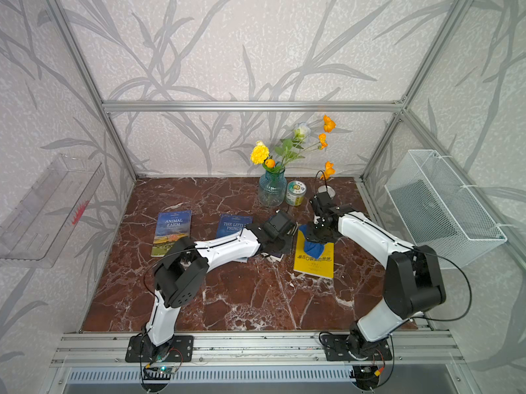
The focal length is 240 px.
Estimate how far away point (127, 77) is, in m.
0.895
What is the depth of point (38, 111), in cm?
69.1
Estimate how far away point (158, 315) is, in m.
0.565
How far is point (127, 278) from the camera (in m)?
0.901
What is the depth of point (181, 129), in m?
1.065
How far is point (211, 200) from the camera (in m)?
1.144
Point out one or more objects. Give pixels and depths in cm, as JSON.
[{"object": "glass vase teal", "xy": [271, 189], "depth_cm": 103.0}, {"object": "yellow orange flower bouquet", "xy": [288, 150], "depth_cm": 94.5}, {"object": "clear acrylic shelf", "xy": [38, 232], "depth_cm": 69.9}, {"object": "white wire basket", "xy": [463, 233], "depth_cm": 59.5}, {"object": "aluminium front rail", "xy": [203, 349], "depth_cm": 76.6}]
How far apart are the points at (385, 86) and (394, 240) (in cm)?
69.3
